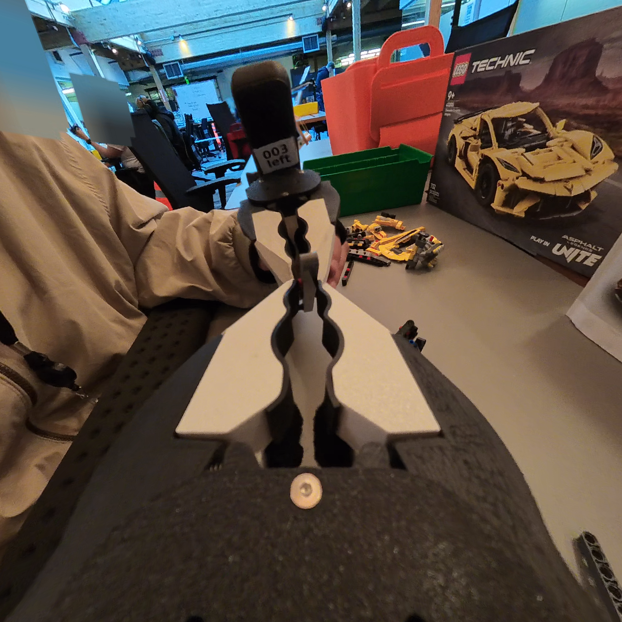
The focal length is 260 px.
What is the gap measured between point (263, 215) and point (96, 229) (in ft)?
0.89

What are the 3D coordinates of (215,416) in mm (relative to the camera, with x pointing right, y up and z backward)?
(-25, -27, -67)

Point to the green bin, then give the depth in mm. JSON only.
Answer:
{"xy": [370, 181], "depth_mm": 583}

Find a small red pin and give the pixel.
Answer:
(299, 280)

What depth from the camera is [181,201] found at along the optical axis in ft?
3.83

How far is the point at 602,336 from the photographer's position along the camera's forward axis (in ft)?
0.86

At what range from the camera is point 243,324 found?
0.328 feet

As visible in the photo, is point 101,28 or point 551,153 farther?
point 101,28

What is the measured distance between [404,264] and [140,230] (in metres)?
0.41

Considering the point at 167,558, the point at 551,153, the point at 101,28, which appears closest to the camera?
the point at 167,558

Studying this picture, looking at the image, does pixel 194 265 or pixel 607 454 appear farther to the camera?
pixel 194 265

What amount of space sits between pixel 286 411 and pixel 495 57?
0.60 metres

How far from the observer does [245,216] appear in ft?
0.76

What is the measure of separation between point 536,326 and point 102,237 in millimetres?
553

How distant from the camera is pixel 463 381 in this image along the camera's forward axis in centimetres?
25.9

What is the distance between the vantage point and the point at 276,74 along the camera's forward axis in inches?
7.48

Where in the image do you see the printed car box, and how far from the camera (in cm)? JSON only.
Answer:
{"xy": [528, 148], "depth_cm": 37.8}

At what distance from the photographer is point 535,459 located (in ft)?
0.66

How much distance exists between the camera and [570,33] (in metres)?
0.31

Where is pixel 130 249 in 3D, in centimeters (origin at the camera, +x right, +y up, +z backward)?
(-26.8, 9.2, -38.7)
